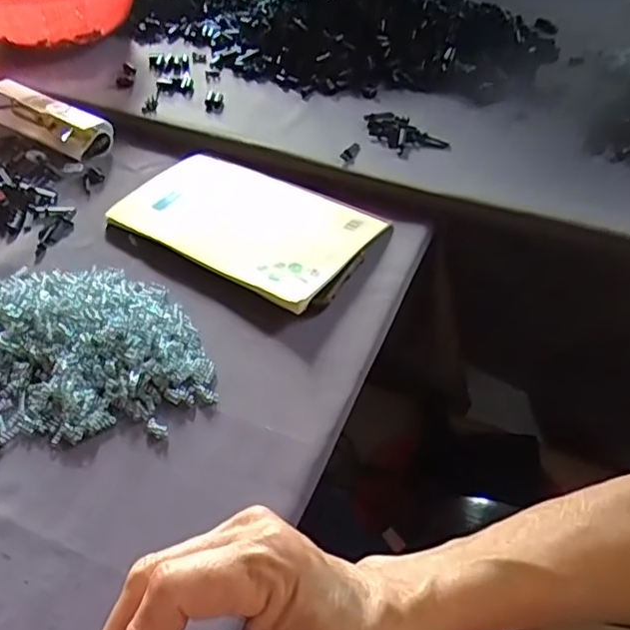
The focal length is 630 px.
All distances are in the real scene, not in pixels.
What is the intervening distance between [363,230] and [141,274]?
0.191m

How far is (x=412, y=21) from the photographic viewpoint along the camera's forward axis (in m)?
0.754

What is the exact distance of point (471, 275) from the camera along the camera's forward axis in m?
0.631

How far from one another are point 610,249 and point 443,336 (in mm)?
235

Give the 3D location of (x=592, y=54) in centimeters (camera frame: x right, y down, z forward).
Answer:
(34.3, -32.3, 78.7)

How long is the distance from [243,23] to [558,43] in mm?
403

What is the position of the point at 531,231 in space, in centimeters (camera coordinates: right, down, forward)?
(18.7, -7.3, 55.1)

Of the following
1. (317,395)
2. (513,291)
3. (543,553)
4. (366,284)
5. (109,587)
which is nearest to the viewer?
(543,553)

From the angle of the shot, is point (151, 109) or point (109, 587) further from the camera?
point (151, 109)

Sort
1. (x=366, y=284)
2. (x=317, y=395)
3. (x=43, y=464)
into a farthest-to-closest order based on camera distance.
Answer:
(x=366, y=284) → (x=317, y=395) → (x=43, y=464)

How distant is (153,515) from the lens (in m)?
0.361

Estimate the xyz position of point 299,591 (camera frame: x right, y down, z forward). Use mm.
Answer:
(-6, 98, 225)

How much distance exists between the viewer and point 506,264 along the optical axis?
0.602 m

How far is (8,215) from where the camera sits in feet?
1.794

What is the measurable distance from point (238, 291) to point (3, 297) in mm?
174

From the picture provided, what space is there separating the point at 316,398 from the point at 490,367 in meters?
0.395

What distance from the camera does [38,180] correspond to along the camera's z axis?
58.6cm

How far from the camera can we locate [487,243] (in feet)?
1.899

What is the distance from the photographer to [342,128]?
2.064 ft

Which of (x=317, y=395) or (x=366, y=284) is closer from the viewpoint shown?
(x=317, y=395)

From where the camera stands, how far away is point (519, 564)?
0.288 metres

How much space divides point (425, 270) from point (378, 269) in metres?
0.142

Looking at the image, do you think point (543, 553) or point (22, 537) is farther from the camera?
point (22, 537)
